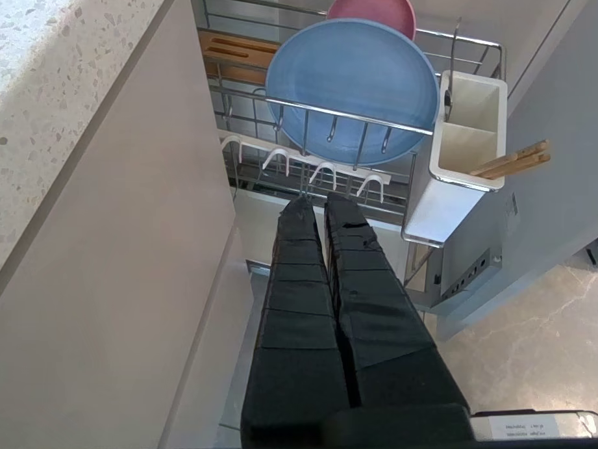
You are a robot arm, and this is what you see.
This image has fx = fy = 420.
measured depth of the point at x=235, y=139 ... 58 centimetres
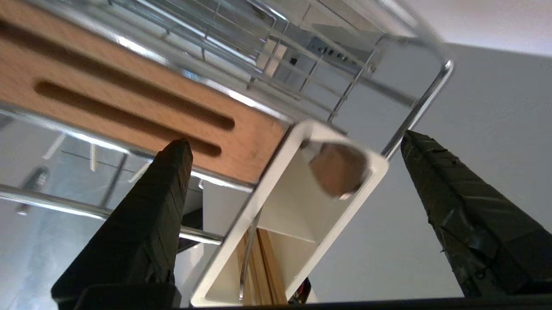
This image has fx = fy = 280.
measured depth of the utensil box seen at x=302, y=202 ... 23 centimetres
